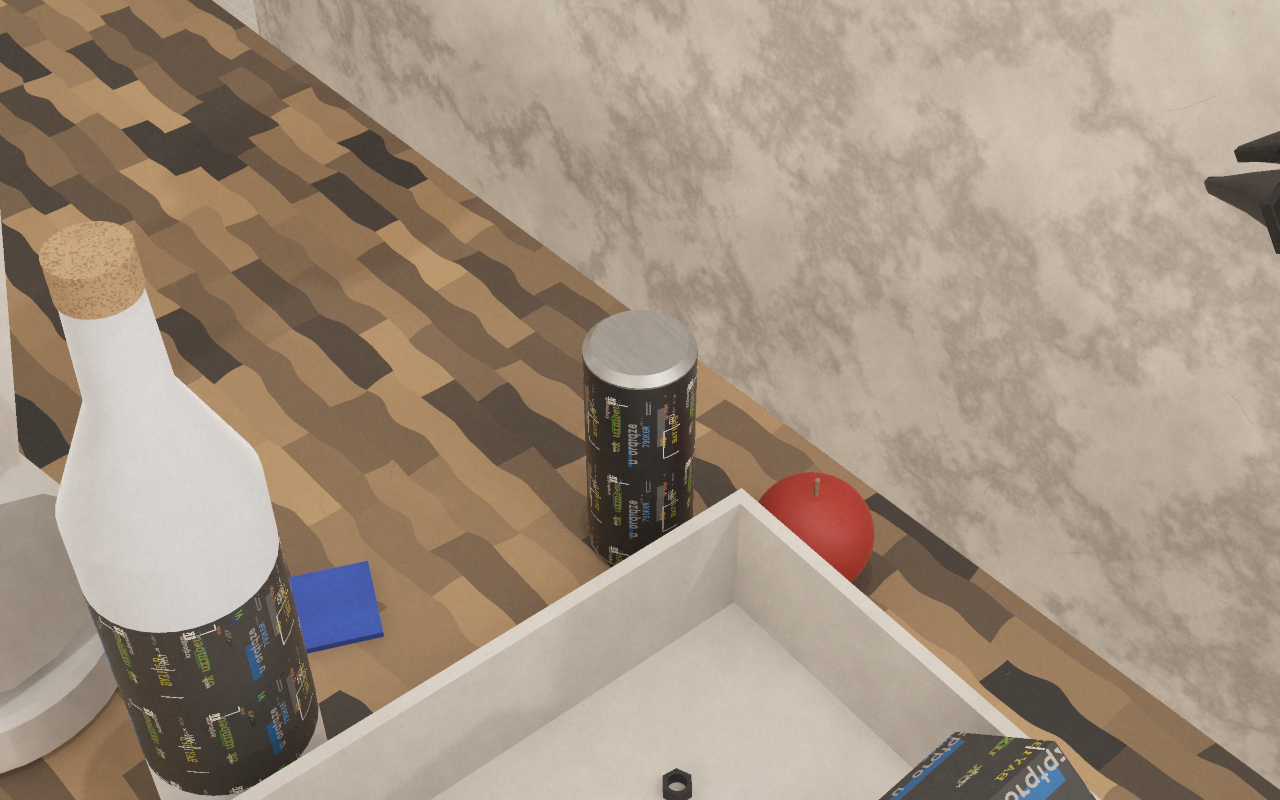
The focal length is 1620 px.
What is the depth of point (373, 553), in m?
0.826
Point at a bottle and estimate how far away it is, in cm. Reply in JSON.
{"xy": [174, 542], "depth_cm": 57.6}
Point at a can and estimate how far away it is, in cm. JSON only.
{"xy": [638, 429], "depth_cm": 74.3}
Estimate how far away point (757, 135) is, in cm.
112.4
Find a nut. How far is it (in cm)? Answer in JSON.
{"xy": [679, 778], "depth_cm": 72.4}
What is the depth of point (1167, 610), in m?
1.033
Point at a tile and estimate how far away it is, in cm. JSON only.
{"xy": [336, 606], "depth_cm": 79.7}
